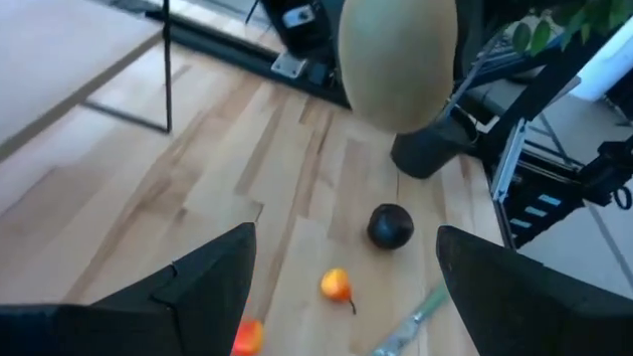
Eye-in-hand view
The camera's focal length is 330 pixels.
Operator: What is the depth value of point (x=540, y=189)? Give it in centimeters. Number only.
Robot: 64.6
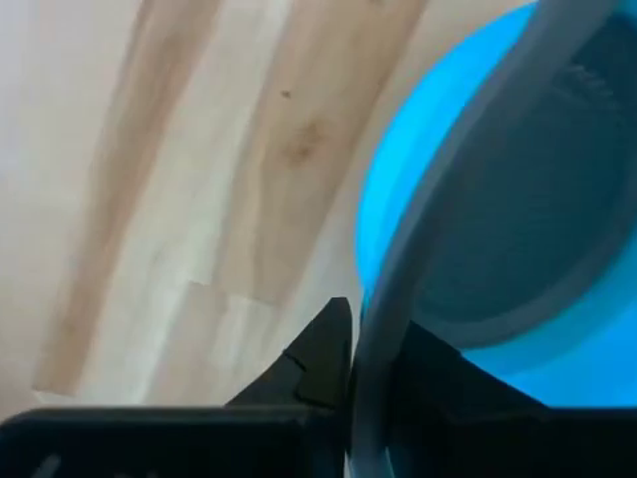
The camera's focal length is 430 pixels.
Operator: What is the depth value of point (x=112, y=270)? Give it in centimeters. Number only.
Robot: 16.4
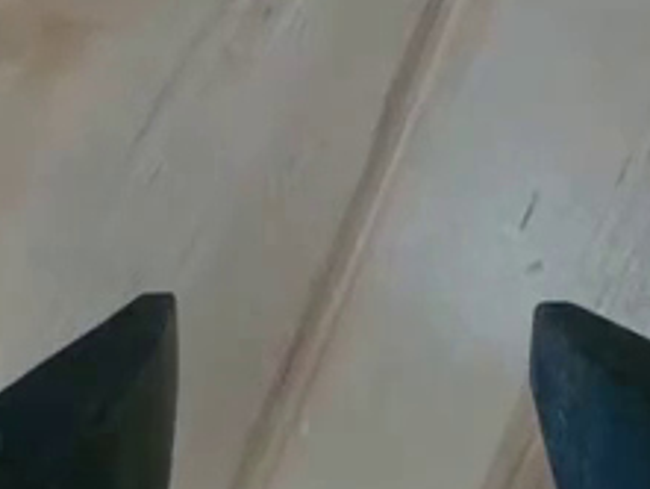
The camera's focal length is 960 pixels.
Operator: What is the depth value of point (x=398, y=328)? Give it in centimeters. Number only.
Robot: 24.1
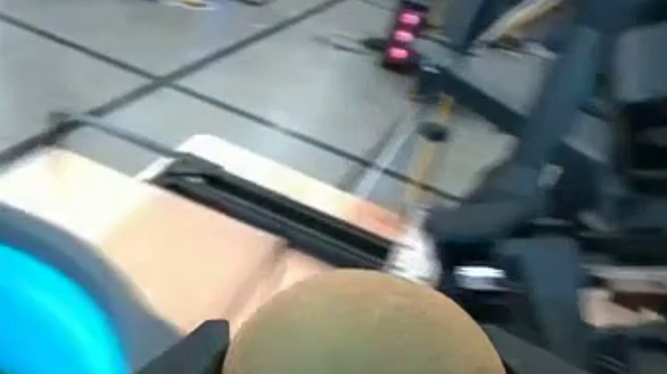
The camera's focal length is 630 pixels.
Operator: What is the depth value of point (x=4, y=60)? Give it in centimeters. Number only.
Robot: 279.2
